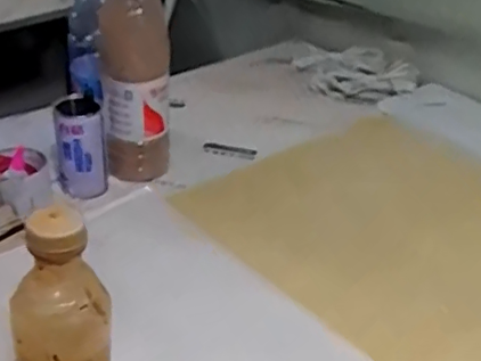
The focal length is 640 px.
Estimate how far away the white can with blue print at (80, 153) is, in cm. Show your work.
Endpoints: (75, 93), (86, 199)
True size ≈ 14.1 cm
Size in the image = √((86 - 75)² + (199 - 93)²) = 107 px
Distance = focal length · true size / size in the image = 640 · 14.1 / 107 = 84.3 cm
